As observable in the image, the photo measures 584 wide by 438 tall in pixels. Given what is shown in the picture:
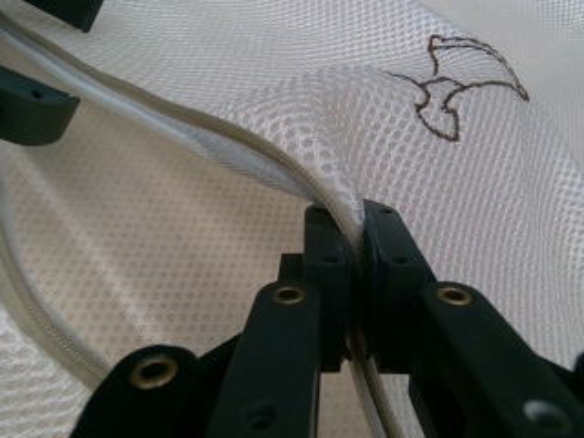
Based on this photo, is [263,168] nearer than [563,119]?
Yes

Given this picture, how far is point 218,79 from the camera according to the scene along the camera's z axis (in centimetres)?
19.4

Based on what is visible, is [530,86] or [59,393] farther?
[530,86]

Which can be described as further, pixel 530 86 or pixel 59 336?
pixel 530 86

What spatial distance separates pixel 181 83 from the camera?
0.616ft

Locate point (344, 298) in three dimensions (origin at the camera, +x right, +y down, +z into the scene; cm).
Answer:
(1.0, 1.6, 7.8)

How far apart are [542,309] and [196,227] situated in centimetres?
15.0

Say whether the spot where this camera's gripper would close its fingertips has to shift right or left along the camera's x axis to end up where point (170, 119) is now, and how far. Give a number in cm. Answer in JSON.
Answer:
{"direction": "left", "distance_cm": 4.9}

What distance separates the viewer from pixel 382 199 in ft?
0.451

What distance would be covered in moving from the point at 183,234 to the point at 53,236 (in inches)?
1.82

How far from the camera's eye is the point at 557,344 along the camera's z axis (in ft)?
0.522

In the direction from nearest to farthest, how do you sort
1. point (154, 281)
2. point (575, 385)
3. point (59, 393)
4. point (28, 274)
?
point (575, 385) < point (59, 393) < point (28, 274) < point (154, 281)

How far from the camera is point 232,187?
17.5 cm

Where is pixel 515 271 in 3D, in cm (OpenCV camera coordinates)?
(9.5, 2.2, 16.3)

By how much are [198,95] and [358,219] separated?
0.121 metres

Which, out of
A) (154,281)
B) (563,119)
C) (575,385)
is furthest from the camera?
(563,119)

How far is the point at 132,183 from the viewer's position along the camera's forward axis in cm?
16.8

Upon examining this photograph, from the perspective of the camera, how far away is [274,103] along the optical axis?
0.103 m

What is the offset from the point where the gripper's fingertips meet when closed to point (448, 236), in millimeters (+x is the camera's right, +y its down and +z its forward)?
(46, 0, 41)

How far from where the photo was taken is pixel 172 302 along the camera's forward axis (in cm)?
14.8

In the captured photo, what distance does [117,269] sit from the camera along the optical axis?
15.0cm

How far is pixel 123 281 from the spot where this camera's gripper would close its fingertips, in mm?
87

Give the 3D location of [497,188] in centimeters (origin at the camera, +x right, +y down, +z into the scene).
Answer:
(8.9, -1.3, 16.8)

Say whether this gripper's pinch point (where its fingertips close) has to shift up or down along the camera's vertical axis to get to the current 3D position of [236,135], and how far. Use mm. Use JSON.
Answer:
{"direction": "up", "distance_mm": 27}

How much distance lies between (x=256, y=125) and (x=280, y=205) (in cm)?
7.7

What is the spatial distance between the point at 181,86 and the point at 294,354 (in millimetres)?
161

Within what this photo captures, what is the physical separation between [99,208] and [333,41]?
0.478 ft
